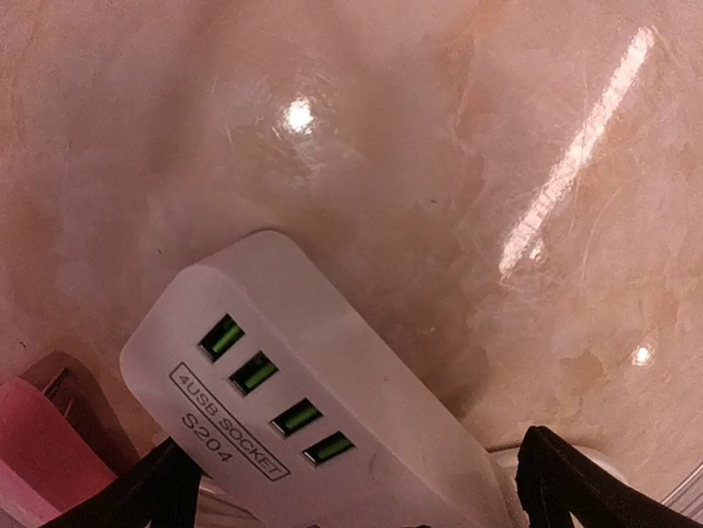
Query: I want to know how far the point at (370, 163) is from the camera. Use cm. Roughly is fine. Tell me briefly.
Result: Depth: 9 cm.
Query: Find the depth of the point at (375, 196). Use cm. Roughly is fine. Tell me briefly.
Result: Maybe 10 cm.
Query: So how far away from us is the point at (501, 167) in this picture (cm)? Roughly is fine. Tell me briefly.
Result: 9 cm, roughly.
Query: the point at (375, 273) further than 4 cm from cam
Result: Yes
